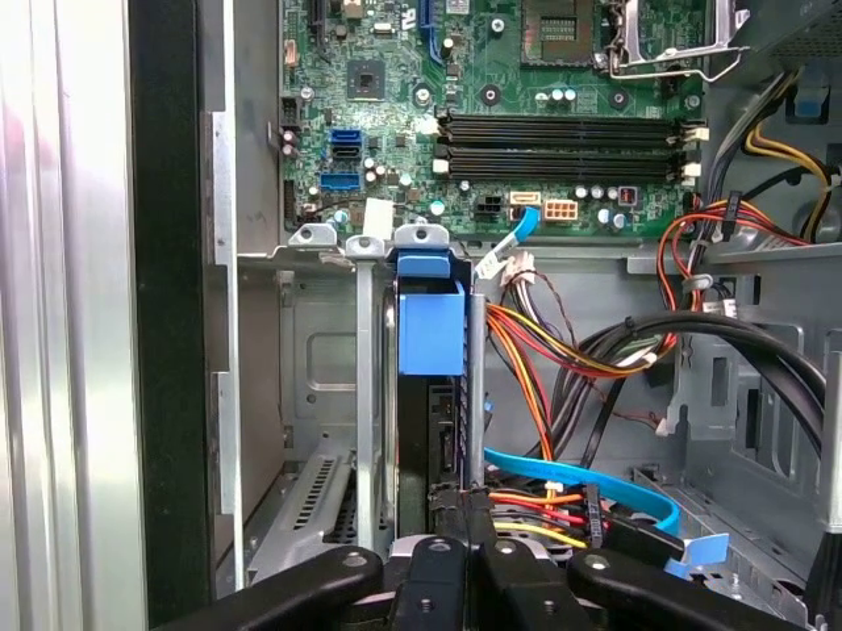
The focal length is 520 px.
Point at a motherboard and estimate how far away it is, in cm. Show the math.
Pixel: (466, 112)
Opposite edges: (280, 118), (699, 118)
Apparent size = 699 - 280 = 419 px
Actual size ~ 23.9 cm
Distance = focal length * actual size / apparent size = 520 * 23.9 / 419 = 29.7 cm
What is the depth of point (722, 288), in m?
0.275
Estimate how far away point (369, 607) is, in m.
0.102
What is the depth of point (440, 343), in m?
0.168
